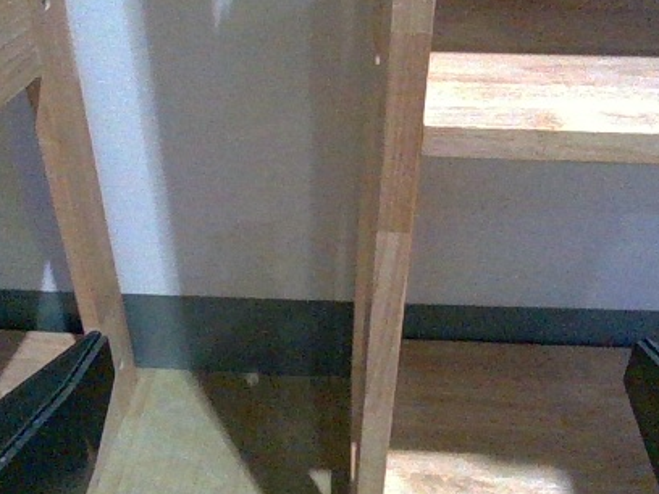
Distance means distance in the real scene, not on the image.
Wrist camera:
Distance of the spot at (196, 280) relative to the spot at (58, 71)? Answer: ~0.274 m
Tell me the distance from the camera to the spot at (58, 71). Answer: 0.499 m.
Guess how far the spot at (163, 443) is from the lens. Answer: 0.689 m from the camera.
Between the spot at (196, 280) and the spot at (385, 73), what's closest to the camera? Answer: Going with the spot at (385, 73).
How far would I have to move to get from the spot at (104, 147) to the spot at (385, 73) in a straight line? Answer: The distance is about 0.389 m.
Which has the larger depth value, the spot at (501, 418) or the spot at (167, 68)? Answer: The spot at (501, 418) is the farther one.
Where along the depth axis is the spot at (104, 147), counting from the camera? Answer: Somewhere near 0.594 m.
